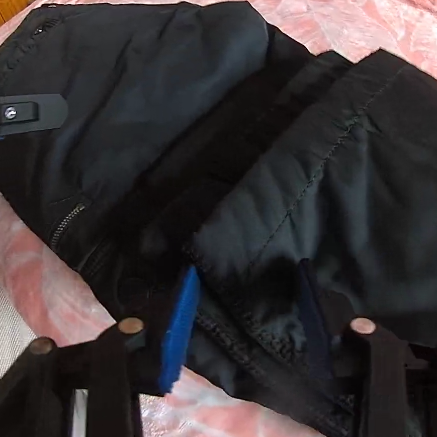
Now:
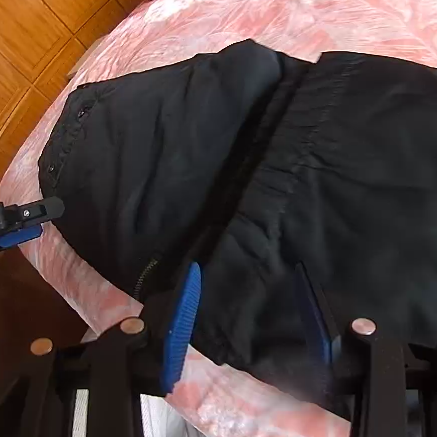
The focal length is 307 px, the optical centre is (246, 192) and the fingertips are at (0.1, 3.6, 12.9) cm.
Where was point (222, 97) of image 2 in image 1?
[201, 47]
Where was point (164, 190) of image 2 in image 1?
[109, 127]
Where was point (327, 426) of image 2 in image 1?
[257, 426]
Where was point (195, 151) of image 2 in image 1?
[156, 93]
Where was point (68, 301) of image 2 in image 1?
out of view
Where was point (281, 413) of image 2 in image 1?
[206, 407]
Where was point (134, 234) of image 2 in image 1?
[63, 170]
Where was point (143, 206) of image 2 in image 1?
[80, 141]
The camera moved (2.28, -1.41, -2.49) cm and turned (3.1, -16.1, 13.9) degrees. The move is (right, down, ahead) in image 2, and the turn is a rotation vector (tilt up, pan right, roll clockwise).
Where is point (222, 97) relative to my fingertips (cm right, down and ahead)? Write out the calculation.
Match in image 1: (201, 47)
Lens distortion: too large to triangulate
Estimated depth: about 25.2 cm
Right of the camera: about -2.0 cm
Down from the camera: about -8.1 cm
From the fingertips = (right, down, depth) - fingertips = (-2.0, -8.1, 25.2) - (0.1, 3.6, 12.9) = (-2.1, -11.7, 12.3) cm
Would the fingertips close on that exact spot? no
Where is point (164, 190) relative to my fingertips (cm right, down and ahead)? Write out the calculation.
Match in image 1: (109, 127)
Lens distortion: too large to triangulate
Estimated depth: about 23.2 cm
Right of the camera = (x - centre x) * depth / focal length = (164 - 246) * 23.2 / 307 = -6.2 cm
Down from the camera = (y - centre y) * depth / focal length = (190 - 192) * 23.2 / 307 = -0.2 cm
From the fingertips = (right, down, depth) - fingertips = (-6.2, -0.2, 23.2) - (0.1, 3.6, 12.9) = (-6.3, -3.8, 10.3) cm
Would the fingertips close on that exact spot? no
